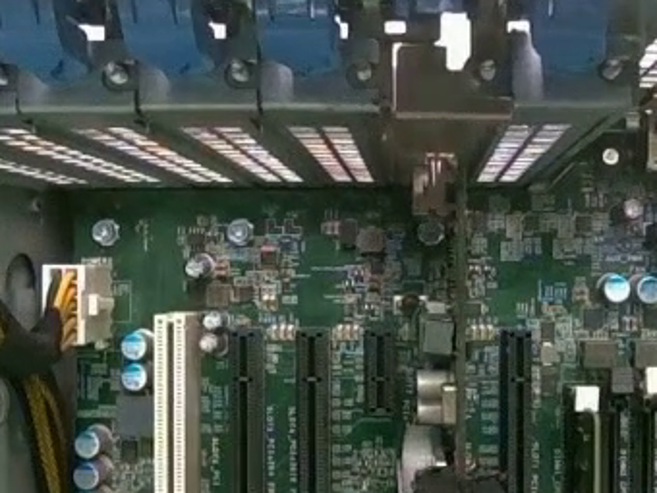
Which of the two, the point at (x=184, y=393) or the point at (x=559, y=142), is further from the camera? -> Of the pair the point at (x=184, y=393) and the point at (x=559, y=142), the one farther out is the point at (x=184, y=393).
Please report the distance between the lens and the point at (x=113, y=339). A rough figure will do. -> Measured from the camera, the point at (x=113, y=339) is 10 in away.
Camera-to-point at (x=607, y=26) range? A rough figure will do. -> In this image, the depth of the point at (x=607, y=26) is roughly 5 in.
Quick check: how far is the point at (x=184, y=393) from the point at (x=29, y=468)? A rough figure will do. -> The direct distance between the point at (x=184, y=393) and the point at (x=29, y=468) works out to 2 in.
